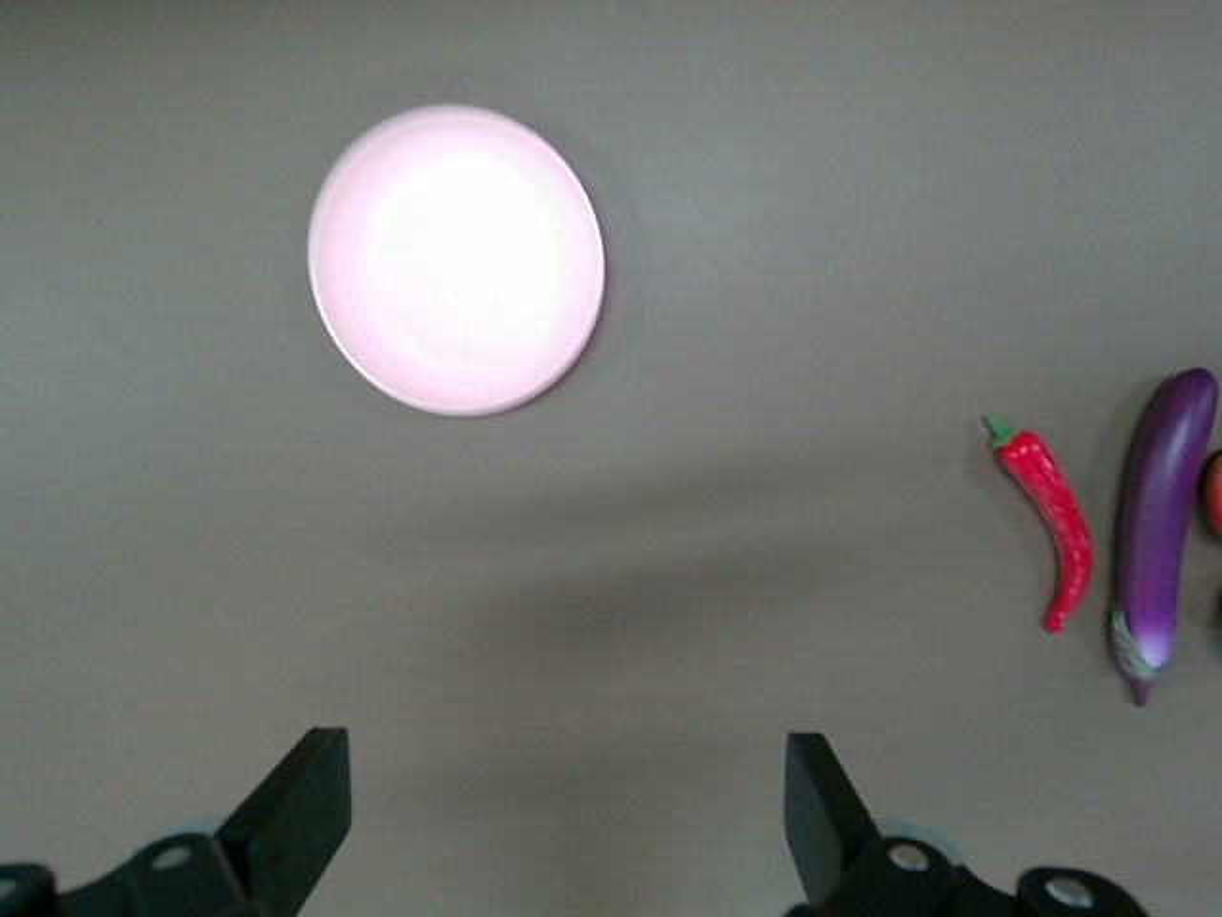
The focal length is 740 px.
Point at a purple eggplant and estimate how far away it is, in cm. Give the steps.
Location: (1177, 421)
Edges: (1126, 680), (1183, 372)
Span in the image = √((1183 - 1126)² + (680 - 372)²) = 313 px
Actual span ≈ 22.6 cm
Depth = focal length · actual span / span in the image = 740 · 22.6 / 313 = 53.4 cm
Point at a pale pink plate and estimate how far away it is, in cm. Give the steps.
Location: (455, 243)
Edges: (456, 107), (456, 413)
Span in the image = 413 - 107 = 306 px
Actual span ≈ 19.9 cm
Depth = focal length · actual span / span in the image = 740 · 19.9 / 306 = 48.1 cm
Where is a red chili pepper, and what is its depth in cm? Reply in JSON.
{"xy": [1024, 457], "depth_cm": 51.2}
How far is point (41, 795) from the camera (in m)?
0.593
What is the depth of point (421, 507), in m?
0.547
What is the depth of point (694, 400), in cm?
53.0
